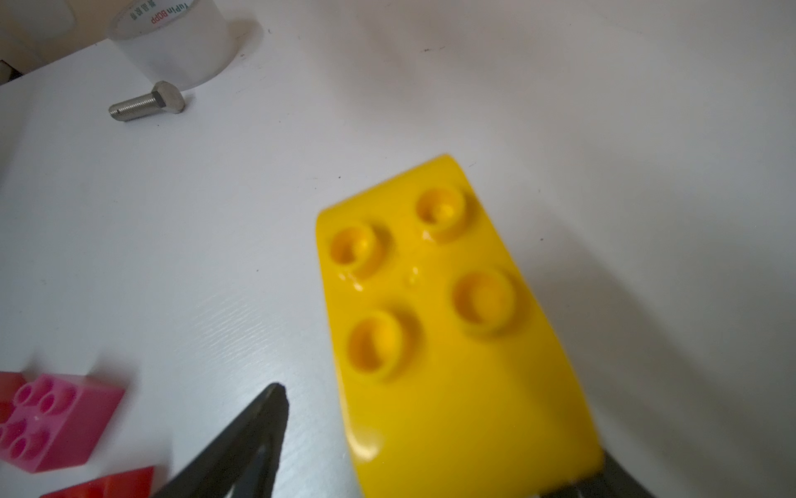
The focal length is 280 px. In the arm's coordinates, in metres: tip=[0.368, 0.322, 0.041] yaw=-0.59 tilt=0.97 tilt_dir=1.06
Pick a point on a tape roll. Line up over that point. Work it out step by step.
Tape roll: at (168, 42)
Going straight down, the gripper lands at: (411, 406)
Offset right in the image ~ -0.208 m
Offset up in the image ~ 0.260 m
Image right, in the arm's axes = (cos(yaw), sin(yaw)) = (cos(-0.59), sin(-0.59)) = (0.831, -0.556)
Image up, in the arm's axes = (-sin(yaw), cos(yaw)) = (0.556, 0.831)
Move = offset right * image right + offset up * image up = -0.208 * (0.831, -0.556) + 0.260 * (0.556, 0.831) = (-0.028, 0.332) m
New position = tip + move = (0.368, 0.322) + (-0.028, 0.332) = (0.340, 0.654) m
Length of the move = sqrt((-0.028)**2 + 0.332**2) = 0.333 m
Lined up before the move (within 0.02 m)? 0.333 >= 0.02, so no
